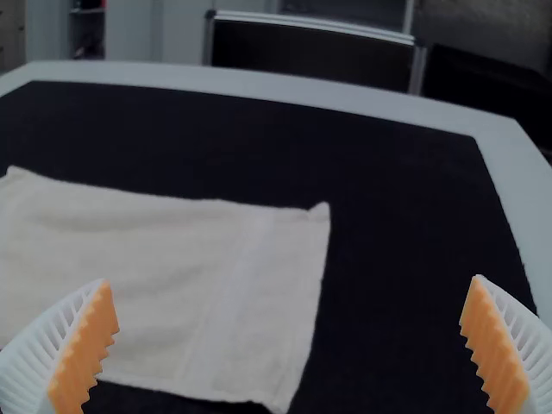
| the point at <444, 20> vs the point at <315, 256> depth delta | 3.082 m |
| distance the point at <380, 352> to the point at <315, 256> | 0.131 m |
| the point at <94, 84> z distance from camera | 0.907 m |
